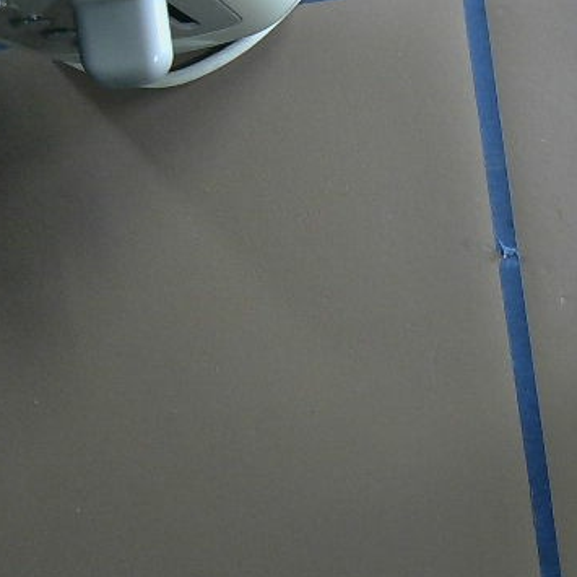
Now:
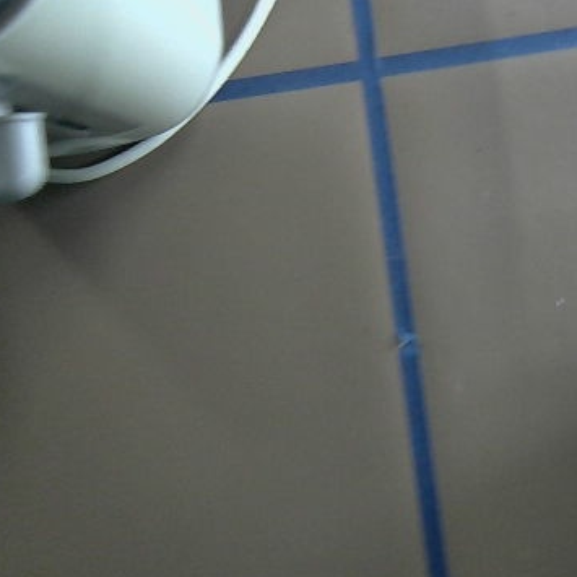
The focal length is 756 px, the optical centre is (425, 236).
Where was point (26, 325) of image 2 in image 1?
[116, 237]
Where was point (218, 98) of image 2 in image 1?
out of view
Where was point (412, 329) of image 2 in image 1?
[513, 241]
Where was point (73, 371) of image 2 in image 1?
[165, 283]
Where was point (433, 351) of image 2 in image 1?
[533, 265]
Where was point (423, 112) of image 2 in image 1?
[525, 14]
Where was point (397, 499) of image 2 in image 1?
[495, 414]
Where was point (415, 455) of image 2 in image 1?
[513, 370]
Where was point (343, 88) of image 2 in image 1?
out of view
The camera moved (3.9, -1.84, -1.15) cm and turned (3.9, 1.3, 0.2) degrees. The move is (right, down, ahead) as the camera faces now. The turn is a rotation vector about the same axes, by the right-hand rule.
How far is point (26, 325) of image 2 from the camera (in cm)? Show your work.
Match in image 1: (116, 237)
Lens distortion: small
Without the rotation = (116, 237) rotated by (-3.9, -1.3, -0.2) degrees = (95, 290)
Parallax in x = 95 - 26 = 69 px
Pixels from centre = 95 - 425 = -330 px
Depth = (focal length * move right - pixels from centre * move ahead) / parallax = (756 * 3.9 - (-330) * (-1.15)) / 69 = (2948.4 - 379.5) / 69 = 2568.9 / 69 = 37.2 cm
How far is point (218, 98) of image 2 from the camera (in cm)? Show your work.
Match in image 1: out of view, so can't triangulate
Estimated depth ≈ 37.0 cm
